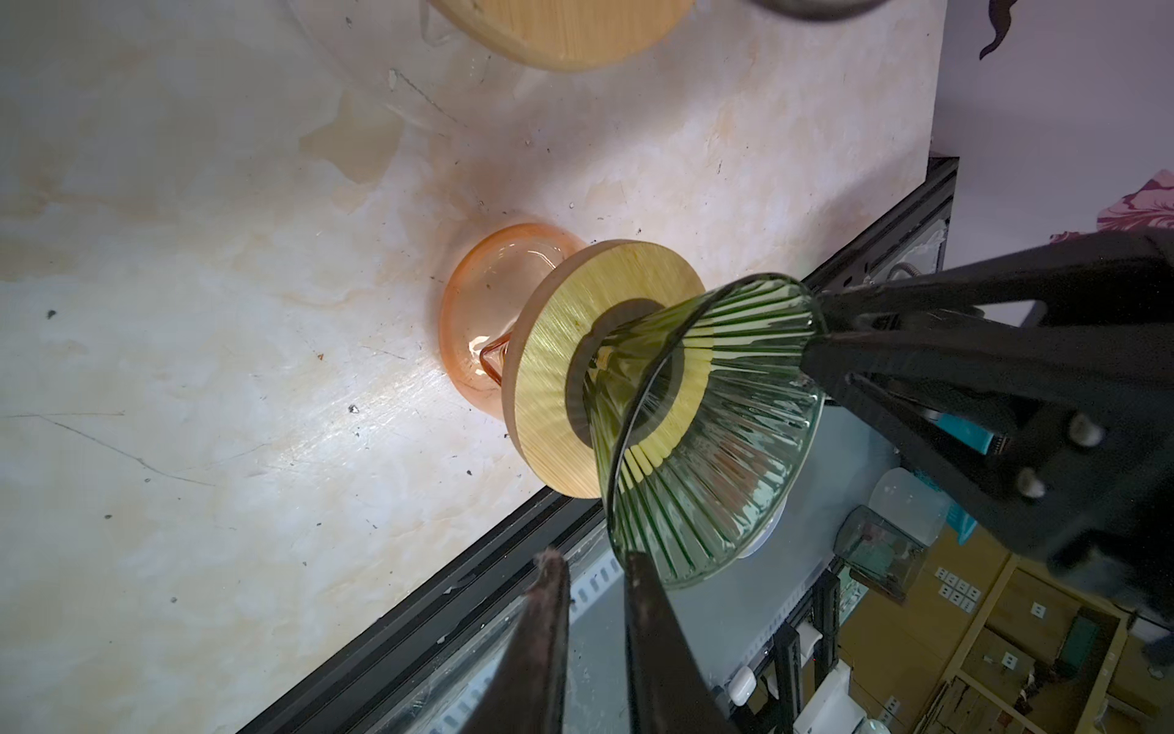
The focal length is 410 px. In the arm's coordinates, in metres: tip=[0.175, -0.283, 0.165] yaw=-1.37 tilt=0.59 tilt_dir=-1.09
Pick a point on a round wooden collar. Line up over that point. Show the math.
Round wooden collar: at (621, 279)
Going straight down, the gripper lands at: (429, 370)
Gap right in the picture ≈ 0.051 m
Gap up in the picture ≈ 0.054 m
Picture right, in the arm's axes = (cos(yaw), sin(yaw)) = (cos(-1.37), sin(-1.37)) = (0.199, -0.980)
Picture up, in the arm's axes = (-sin(yaw), cos(yaw)) = (0.980, 0.199)
Move = gap right × picture right + gap up × picture up = 0.051 × (0.199, -0.980) + 0.054 × (0.980, 0.199) = (0.063, -0.039) m
New position = tip + move = (0.175, -0.283) + (0.063, -0.039) = (0.238, -0.322) m
Length of the move = √(0.063² + (-0.039)²) = 0.074 m
Lined up to begin with (within 0.02 m)? 0.074 ≥ 0.02, so no
